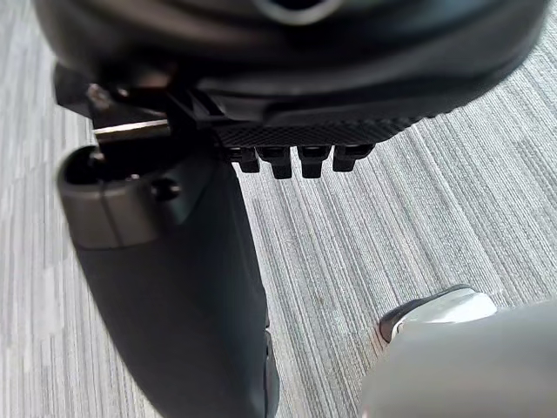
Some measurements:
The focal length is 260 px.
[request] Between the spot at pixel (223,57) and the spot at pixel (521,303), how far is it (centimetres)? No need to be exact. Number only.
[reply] 64
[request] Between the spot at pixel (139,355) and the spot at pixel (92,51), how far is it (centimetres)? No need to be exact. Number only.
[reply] 5
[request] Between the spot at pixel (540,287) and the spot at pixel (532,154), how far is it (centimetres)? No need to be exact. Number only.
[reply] 26
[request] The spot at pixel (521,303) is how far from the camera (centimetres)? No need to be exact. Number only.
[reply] 47
